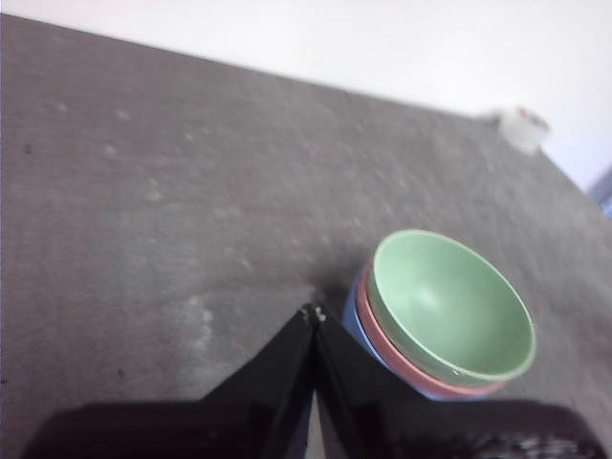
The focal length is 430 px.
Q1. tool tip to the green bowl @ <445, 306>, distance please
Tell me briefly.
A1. 13.7 inches away.

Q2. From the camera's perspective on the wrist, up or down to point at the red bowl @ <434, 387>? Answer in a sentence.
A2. Go down to aim at the red bowl @ <434, 387>.

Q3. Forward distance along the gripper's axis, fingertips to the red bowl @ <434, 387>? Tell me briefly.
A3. About 5.8 inches.

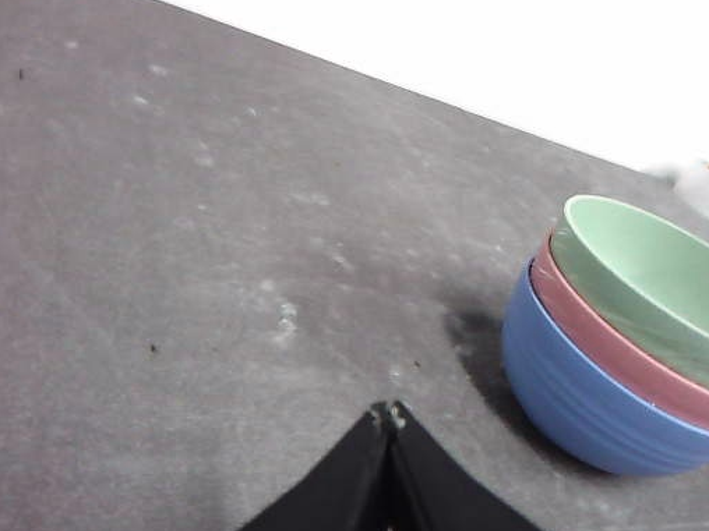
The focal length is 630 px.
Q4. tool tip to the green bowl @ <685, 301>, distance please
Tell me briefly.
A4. 12.9 inches away.

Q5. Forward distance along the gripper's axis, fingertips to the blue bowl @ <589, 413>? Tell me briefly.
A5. About 6.5 inches.

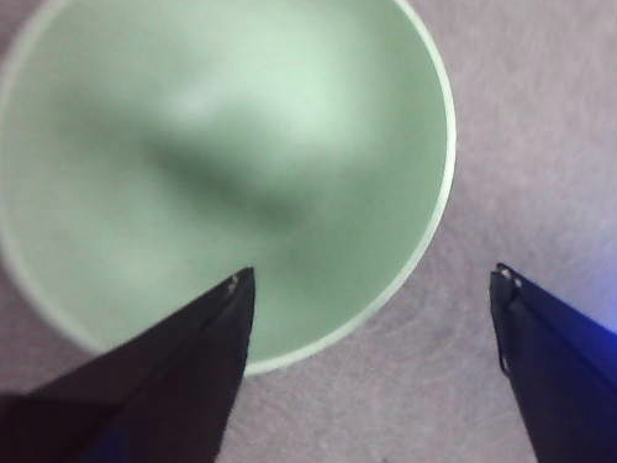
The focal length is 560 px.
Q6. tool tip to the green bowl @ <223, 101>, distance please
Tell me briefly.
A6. 6.6 inches away.

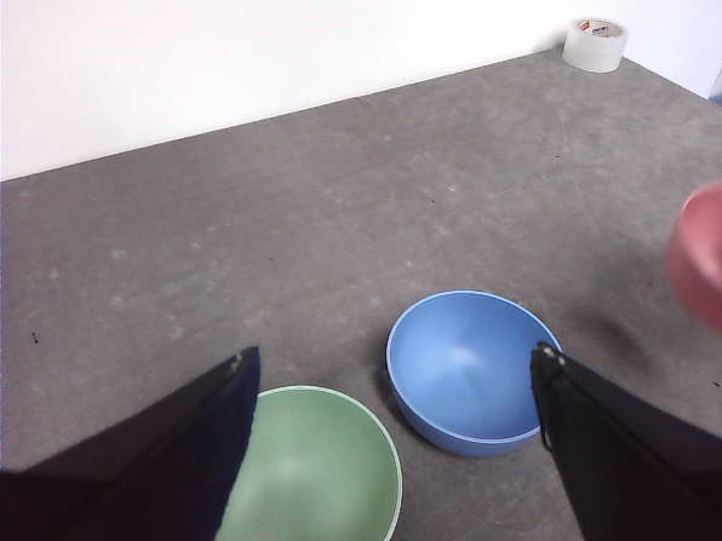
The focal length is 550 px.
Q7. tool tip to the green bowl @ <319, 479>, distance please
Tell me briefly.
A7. 13.5 inches away.

